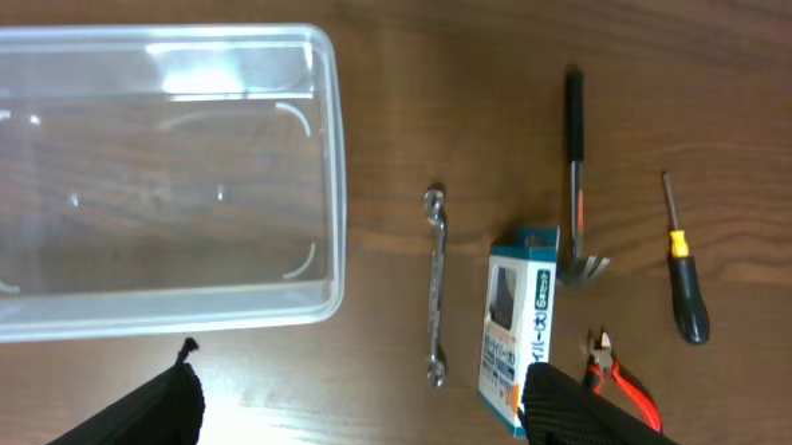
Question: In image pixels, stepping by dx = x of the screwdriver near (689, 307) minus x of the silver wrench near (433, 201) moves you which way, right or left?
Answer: right

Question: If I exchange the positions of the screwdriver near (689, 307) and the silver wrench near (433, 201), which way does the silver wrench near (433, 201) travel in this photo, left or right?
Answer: right

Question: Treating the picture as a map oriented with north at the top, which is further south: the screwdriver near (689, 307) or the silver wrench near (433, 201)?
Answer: the screwdriver

